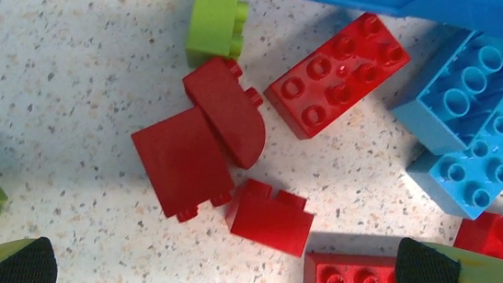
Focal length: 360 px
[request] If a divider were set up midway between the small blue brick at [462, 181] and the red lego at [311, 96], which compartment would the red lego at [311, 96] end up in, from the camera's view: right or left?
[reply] left
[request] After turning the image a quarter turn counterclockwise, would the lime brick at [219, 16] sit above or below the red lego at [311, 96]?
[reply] below
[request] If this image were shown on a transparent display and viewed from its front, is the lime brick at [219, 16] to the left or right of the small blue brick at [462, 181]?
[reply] left
